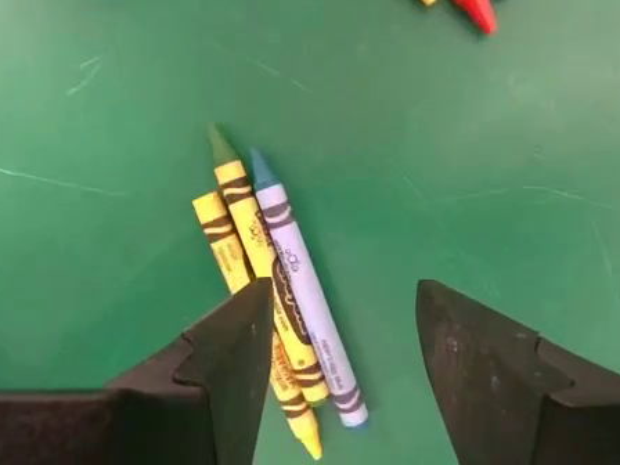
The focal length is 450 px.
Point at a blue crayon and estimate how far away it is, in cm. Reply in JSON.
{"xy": [281, 224], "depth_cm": 13.1}
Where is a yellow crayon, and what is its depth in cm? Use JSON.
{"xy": [233, 179], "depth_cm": 13.1}
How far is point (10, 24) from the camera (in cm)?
14.3
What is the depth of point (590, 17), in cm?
11.2
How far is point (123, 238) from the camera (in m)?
0.149
